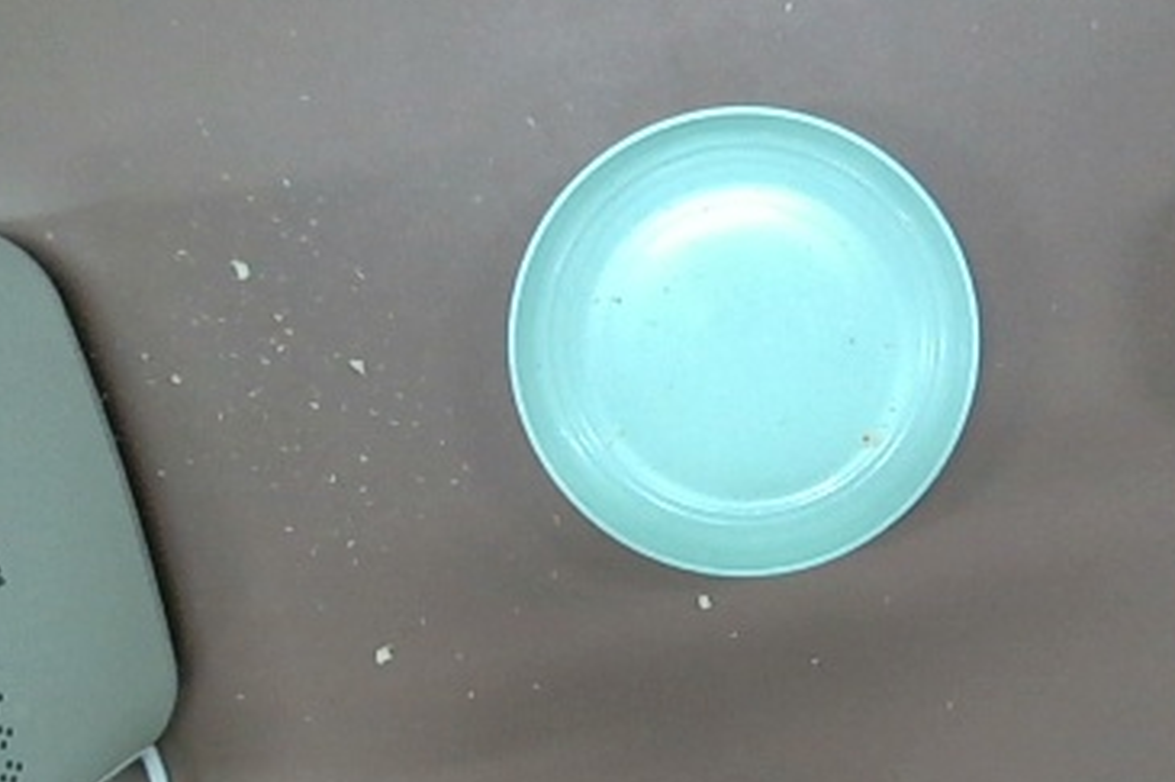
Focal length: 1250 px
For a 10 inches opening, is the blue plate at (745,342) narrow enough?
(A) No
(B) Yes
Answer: B
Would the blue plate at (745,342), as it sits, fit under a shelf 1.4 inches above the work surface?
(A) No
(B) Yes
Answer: B
